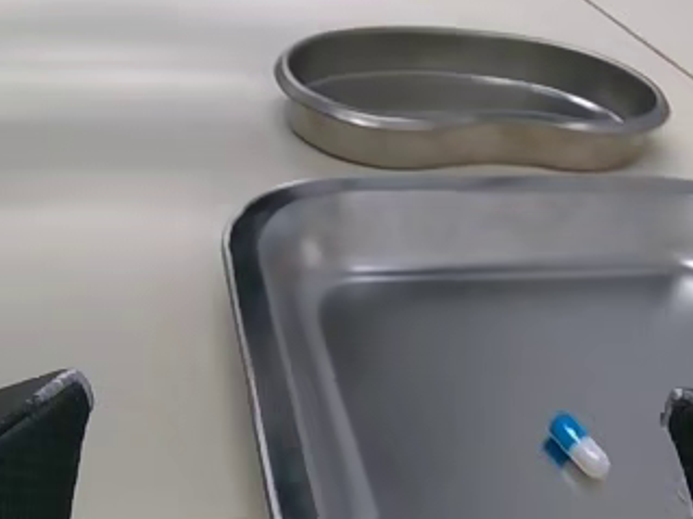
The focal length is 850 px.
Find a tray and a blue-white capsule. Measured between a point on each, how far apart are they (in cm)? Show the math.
Tray: pixel (420, 320), depth ≈ 26.9 cm
Blue-white capsule: pixel (574, 441), depth ≈ 22.8 cm
Offset in the image plane ≈ 5.0 cm
Depth offset = 26.9 - 22.8 = 4.1 cm
Total distance = sqrt(offset in the image plane^2 + depth offset^2) = sqrt(5.0^2 + 4.1^2) = 6.5 cm
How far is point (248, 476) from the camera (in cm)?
21.0
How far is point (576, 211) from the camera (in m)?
0.299
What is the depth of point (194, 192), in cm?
31.6
